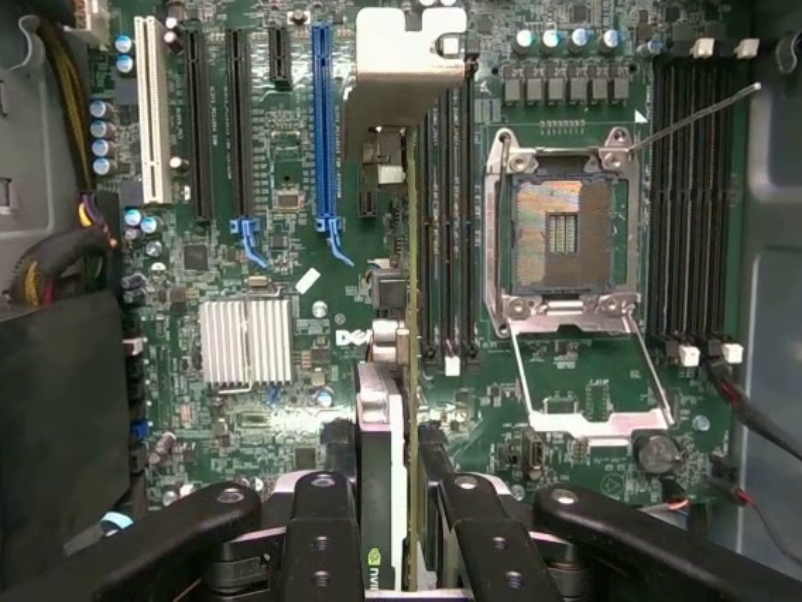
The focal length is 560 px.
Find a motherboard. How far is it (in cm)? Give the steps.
Position in the image: (267, 242)
Edge pixels: (122, 216), (739, 214)
Span in pixels = sqrt((739 - 122)^2 + (216 - 214)^2) = 617 px
Real span ≈ 30.4 cm
Depth = focal length * real span / span in pixels = 560 * 30.4 / 617 = 27.6 cm
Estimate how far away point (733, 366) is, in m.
0.280
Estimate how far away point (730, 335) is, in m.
0.279
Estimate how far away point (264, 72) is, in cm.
26.9
